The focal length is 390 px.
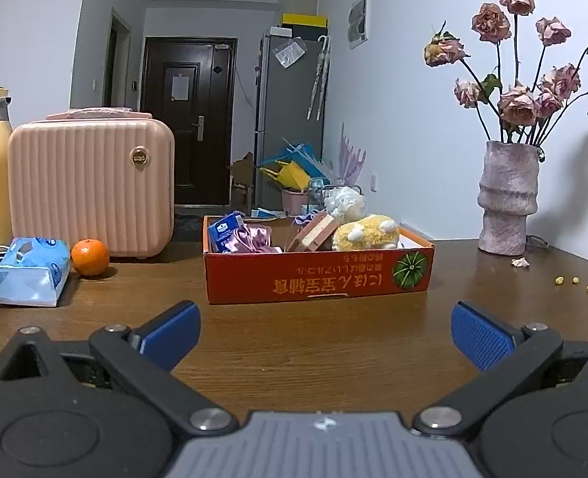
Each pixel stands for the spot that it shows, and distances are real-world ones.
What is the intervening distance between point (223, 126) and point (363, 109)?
288.8 cm

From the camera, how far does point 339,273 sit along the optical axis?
0.534m

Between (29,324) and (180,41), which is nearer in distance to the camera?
(29,324)

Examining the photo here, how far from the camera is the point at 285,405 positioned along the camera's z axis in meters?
0.320

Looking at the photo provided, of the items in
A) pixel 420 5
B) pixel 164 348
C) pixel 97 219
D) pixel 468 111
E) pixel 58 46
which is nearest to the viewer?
pixel 164 348

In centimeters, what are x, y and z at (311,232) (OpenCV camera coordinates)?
(2.4, -0.8, 54.8)

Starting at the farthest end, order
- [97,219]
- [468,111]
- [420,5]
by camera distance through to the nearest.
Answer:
[420,5] → [468,111] → [97,219]

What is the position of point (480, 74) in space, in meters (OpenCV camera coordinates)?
(0.617, -0.544, 1.125)

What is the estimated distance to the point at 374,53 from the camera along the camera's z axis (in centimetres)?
205.5

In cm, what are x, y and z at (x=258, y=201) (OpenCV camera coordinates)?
(-29.9, -31.6, 331.9)

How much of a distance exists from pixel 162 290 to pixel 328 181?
2.339 m

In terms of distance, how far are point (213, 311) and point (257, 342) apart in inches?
3.66

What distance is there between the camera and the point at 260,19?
4429 millimetres

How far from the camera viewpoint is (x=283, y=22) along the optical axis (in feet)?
10.075

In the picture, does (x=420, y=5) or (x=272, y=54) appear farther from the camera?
(x=272, y=54)

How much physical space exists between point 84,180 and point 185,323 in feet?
1.849

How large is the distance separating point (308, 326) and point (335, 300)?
0.088 metres

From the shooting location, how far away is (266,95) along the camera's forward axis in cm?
308.0

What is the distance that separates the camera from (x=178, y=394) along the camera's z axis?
0.070 metres

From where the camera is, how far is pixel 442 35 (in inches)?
21.88

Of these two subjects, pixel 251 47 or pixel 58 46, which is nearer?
pixel 58 46

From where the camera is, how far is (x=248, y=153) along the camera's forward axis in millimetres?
4589

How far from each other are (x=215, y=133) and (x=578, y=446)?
5.036 meters
